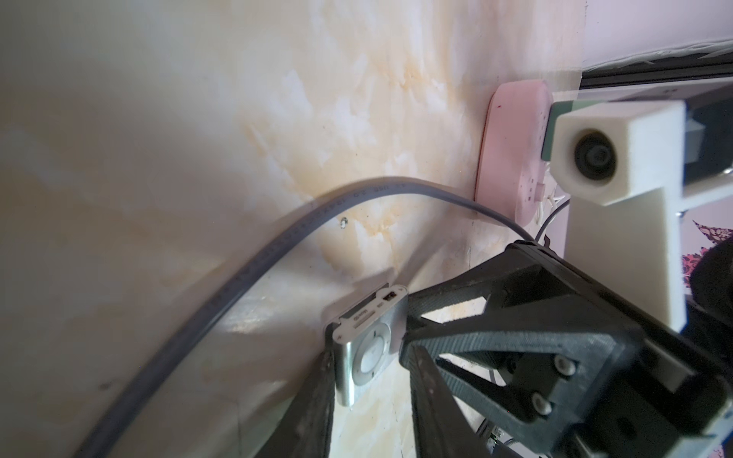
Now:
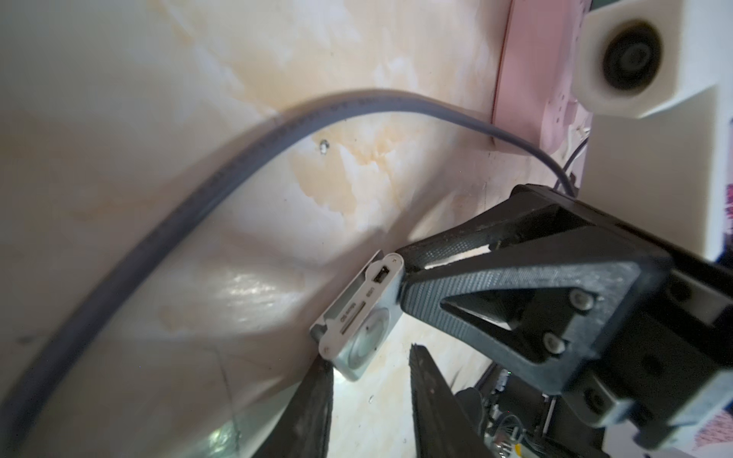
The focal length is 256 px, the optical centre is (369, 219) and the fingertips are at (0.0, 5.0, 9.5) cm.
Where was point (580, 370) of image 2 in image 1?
[565, 432]
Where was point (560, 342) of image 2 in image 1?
[547, 404]
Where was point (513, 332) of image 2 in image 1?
[503, 389]
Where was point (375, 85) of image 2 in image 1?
[385, 174]
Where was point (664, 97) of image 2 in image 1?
[621, 192]
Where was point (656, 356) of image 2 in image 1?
[629, 420]
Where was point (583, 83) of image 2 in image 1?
[560, 169]
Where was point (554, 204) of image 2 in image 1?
[537, 265]
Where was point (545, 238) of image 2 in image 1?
[529, 304]
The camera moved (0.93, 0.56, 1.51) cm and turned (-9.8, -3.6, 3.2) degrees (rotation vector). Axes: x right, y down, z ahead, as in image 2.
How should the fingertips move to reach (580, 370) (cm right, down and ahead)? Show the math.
Match in image 1: (565, 432)
Lens distortion: small
With the camera's turn undone = (565, 432) rotated by (9.8, 3.6, -3.2) degrees = (577, 364)
Shift in y = 364 - 370 = -6 px, too small to triangulate
Depth by eye ≈ 10.1 cm
Right of the camera ≈ 8.3 cm
Down from the camera ≈ 5.6 cm
From the fingertips = (right, down, depth) - fingertips = (8.3, 5.6, 10.1) - (0.0, 5.0, 9.5) = (8.3, 0.6, 0.6) cm
Between the fingers? no
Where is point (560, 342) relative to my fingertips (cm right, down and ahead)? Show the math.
Match in image 1: (547, 404)
Lens distortion: small
With the camera's turn undone = (547, 404) rotated by (9.8, 3.6, -3.2) degrees = (561, 341)
Shift in x = 561 - 560 = 1 px, too small to triangulate
Depth by eye ≈ 9.7 cm
Right of the camera ≈ 7.2 cm
Down from the camera ≈ 4.4 cm
From the fingertips = (right, down, depth) - fingertips = (7.2, 4.4, 9.7) - (0.0, 5.0, 9.5) = (7.2, -0.6, 0.2) cm
Between the fingers? no
